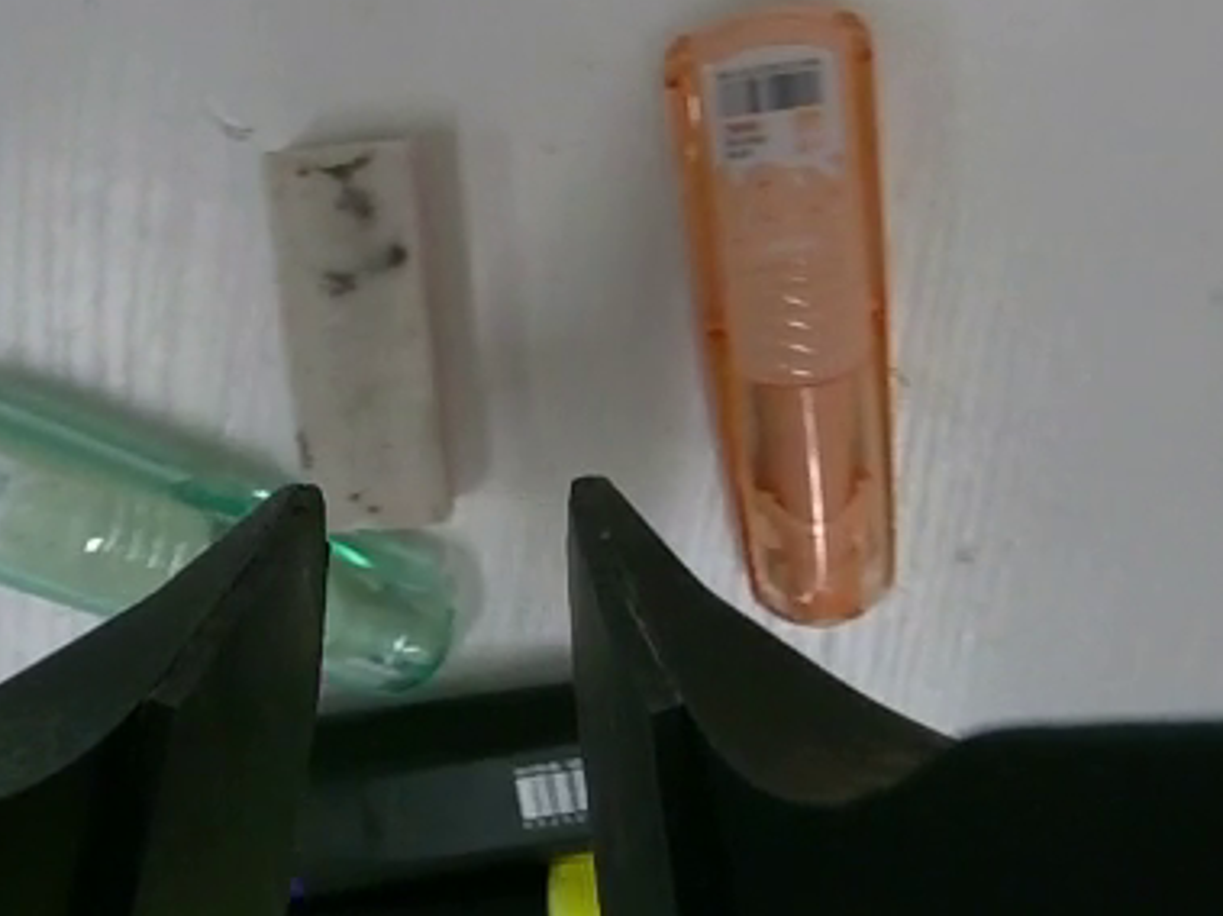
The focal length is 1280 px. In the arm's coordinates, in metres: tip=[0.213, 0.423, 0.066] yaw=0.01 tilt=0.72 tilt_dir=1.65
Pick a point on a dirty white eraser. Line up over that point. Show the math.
Dirty white eraser: pixel (372, 317)
Going straight down, the gripper lands at: (470, 438)
Gap right in the picture: about -0.013 m
Gap up in the picture: about 0.019 m
Picture right, in the arm's axes = (cos(yaw), sin(yaw)) = (cos(0.01), sin(0.01)) = (1.000, 0.010)
Picture up, in the arm's axes = (-sin(yaw), cos(yaw)) = (-0.010, 1.000)
Move = gap right * picture right + gap up * picture up = -0.013 * (1.000, 0.010) + 0.019 * (-0.010, 1.000) = (-0.013, 0.019) m
Target = tip + move = (0.213, 0.423) + (-0.013, 0.019) = (0.200, 0.442) m
Distance to move = sqrt((-0.013)^2 + 0.019^2) = 0.023 m
Lined up before the move (within 0.02 m)? 0.023 >= 0.02, so no
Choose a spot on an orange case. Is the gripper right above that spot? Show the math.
Orange case: pixel (801, 337)
Going straight down, the gripper lands at: (470, 438)
Gap right in the picture: about 0.044 m
Gap up in the picture: about 0.018 m
Picture right, in the arm's axes = (cos(yaw), sin(yaw)) = (cos(0.01), sin(0.01)) = (1.000, 0.010)
Picture up, in the arm's axes = (-sin(yaw), cos(yaw)) = (-0.010, 1.000)
Move = gap right * picture right + gap up * picture up = 0.044 * (1.000, 0.010) + 0.018 * (-0.010, 1.000) = (0.044, 0.018) m
Target = tip + move = (0.213, 0.423) + (0.044, 0.018) = (0.257, 0.441) m
Distance to move = sqrt(0.044^2 + 0.018^2) = 0.048 m
Lined up (within 0.02 m)? 0.048 >= 0.02, so no
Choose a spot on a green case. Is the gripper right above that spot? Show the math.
Green case: pixel (111, 530)
Going straight down, the gripper lands at: (470, 438)
Gap right in the picture: about -0.050 m
Gap up in the picture: about -0.010 m
Picture right, in the arm's axes = (cos(yaw), sin(yaw)) = (cos(0.01), sin(0.01)) = (1.000, 0.010)
Picture up, in the arm's axes = (-sin(yaw), cos(yaw)) = (-0.010, 1.000)
Move = gap right * picture right + gap up * picture up = -0.050 * (1.000, 0.010) + (-0.010) * (-0.010, 1.000) = (-0.050, -0.011) m
Target = tip + move = (0.213, 0.423) + (-0.050, -0.011) = (0.163, 0.412) m
Distance to move = sqrt((-0.050)^2 + (-0.011)^2) = 0.051 m
Lined up (within 0.02 m)? 0.051 >= 0.02, so no
